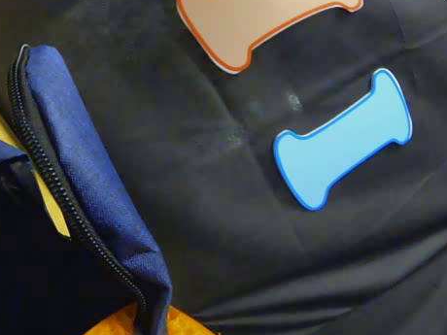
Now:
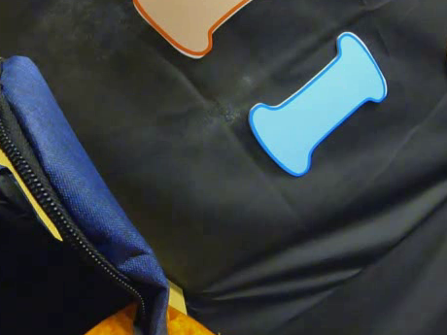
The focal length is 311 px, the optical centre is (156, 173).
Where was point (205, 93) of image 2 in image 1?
[233, 112]
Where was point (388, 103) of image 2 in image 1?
[410, 146]
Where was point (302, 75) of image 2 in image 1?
[333, 107]
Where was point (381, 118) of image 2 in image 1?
[401, 161]
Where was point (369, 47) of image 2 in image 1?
[402, 86]
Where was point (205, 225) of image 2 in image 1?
[207, 249]
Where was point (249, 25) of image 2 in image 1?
[289, 47]
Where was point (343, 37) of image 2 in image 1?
[379, 73]
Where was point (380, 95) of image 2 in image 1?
[404, 137]
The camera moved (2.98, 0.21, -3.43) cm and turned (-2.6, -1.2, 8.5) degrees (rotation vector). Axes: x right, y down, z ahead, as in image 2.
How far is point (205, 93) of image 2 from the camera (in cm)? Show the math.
Match in image 1: (233, 112)
Lens distortion: too large to triangulate
Depth ≈ 47.2 cm
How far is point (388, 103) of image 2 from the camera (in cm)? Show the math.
Match in image 1: (410, 146)
Lens distortion: too large to triangulate
Depth ≈ 47.9 cm
